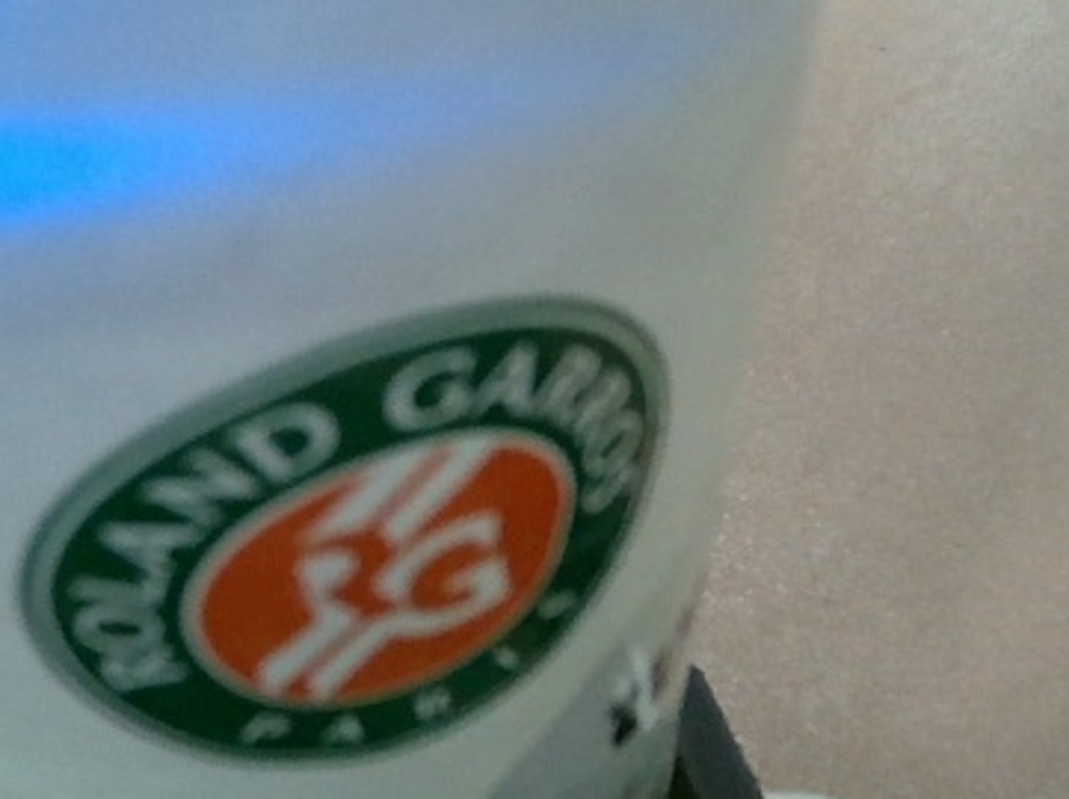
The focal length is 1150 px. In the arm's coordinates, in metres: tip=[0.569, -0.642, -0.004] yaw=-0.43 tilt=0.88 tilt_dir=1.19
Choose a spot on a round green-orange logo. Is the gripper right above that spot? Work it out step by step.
Round green-orange logo: at (324, 563)
Spot straight below the gripper: (357, 751)
Offset right in the picture ≈ 0.011 m (measured parallel to the ground, though from here the point appears left of the landing spot)
Offset up in the picture ≈ -0.033 m (measured parallel to the ground, though from here the point appears above the landing spot)
Picture right, in the arm's axes = (cos(yaw), sin(yaw)) = (cos(-0.43), sin(-0.43)) = (0.909, -0.417)
Picture up, in the arm's axes = (-sin(yaw), cos(yaw)) = (0.417, 0.909)
Move = offset right × picture right + offset up × picture up = 0.011 × (0.909, -0.417) + (-0.033) × (0.417, 0.909) = (-0.004, -0.035) m
Target = tip + move = (0.569, -0.642) + (-0.004, -0.035) = (0.565, -0.677) m
Length of the move = √((-0.004)² + (-0.035)²) = 0.035 m
Lined up (within 0.02 m)? 0.035 ≥ 0.02, so no
